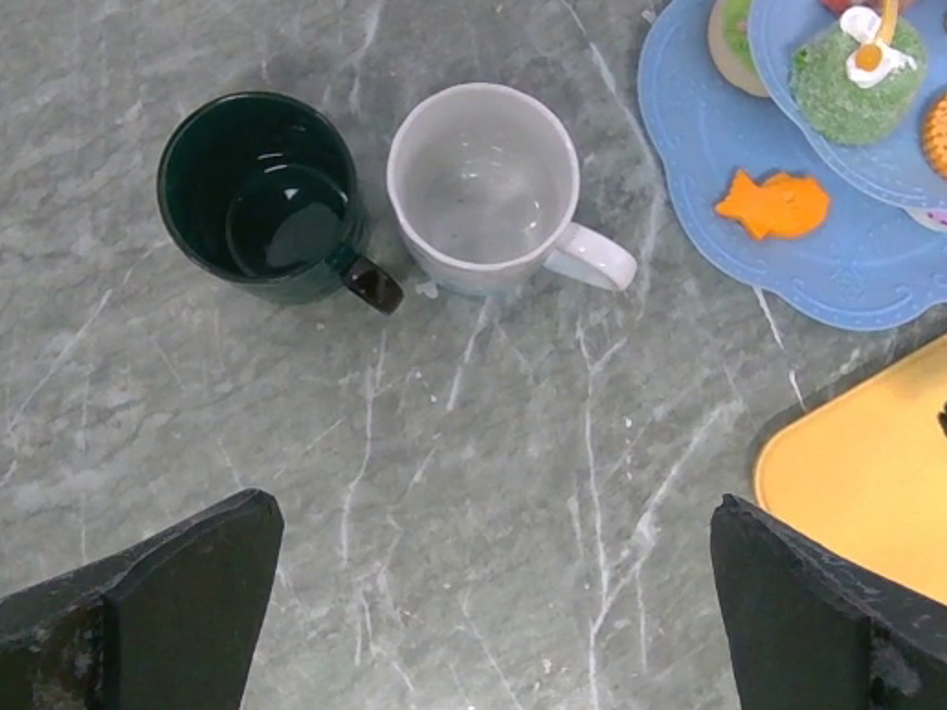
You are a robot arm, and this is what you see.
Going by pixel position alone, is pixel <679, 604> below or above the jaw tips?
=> below
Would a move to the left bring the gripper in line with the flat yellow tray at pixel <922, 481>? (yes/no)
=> no
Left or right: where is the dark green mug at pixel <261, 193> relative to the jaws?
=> left
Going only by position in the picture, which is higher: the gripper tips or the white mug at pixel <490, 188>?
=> the white mug at pixel <490, 188>
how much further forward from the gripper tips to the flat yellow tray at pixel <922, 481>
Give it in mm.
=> approximately 185 millimetres
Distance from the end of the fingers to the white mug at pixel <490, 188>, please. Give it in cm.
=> approximately 33.1 centimetres
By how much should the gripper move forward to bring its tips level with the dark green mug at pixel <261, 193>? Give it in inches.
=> approximately 11.3 inches
